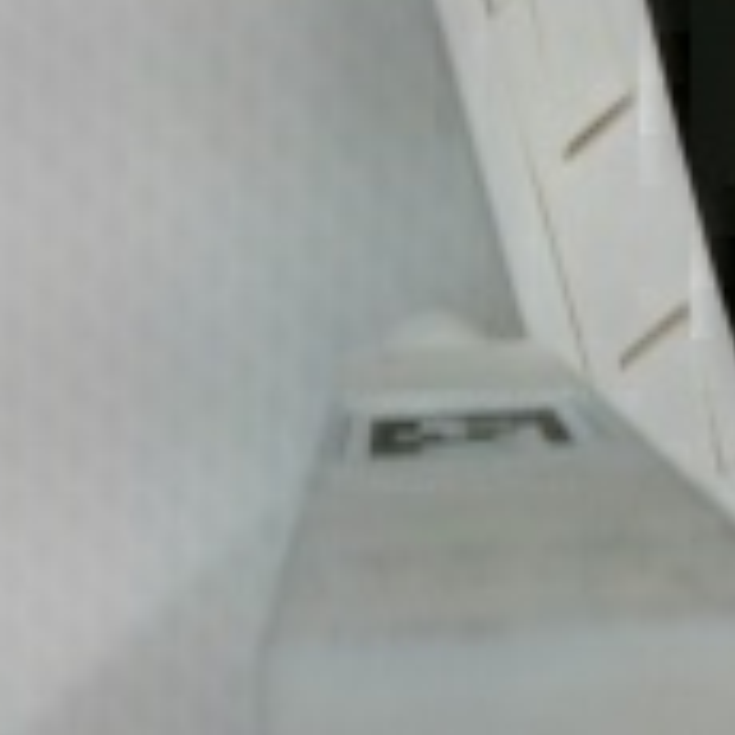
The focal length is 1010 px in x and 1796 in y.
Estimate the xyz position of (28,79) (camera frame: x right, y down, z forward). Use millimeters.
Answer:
(-58, -28, 182)

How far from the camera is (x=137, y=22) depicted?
18.0 centimetres

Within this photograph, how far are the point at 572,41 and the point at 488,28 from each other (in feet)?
0.041

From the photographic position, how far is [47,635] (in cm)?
18.9

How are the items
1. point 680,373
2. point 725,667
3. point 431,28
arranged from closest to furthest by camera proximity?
point 725,667 → point 680,373 → point 431,28

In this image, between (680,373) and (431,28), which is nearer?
(680,373)

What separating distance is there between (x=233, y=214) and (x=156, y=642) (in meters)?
0.047

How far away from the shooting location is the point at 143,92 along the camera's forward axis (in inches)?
7.12

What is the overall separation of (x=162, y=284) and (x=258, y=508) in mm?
28

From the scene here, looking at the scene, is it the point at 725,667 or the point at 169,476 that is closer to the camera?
the point at 725,667

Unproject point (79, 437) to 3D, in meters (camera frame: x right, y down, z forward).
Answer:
(-0.051, 0.007, 0.186)

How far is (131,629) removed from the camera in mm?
188

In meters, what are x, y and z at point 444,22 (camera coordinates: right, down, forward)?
(0.012, -0.029, 0.152)

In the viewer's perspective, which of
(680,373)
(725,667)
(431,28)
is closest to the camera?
(725,667)

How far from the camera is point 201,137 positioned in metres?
0.181

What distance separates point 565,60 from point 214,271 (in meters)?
0.067

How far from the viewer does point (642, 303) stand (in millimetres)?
151

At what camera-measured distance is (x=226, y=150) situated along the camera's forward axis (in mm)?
181

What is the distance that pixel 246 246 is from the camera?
0.182 m

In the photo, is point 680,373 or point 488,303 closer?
point 680,373

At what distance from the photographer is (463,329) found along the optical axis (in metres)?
0.178

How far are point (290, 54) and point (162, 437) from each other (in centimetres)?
4.5

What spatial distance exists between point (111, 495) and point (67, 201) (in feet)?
0.099
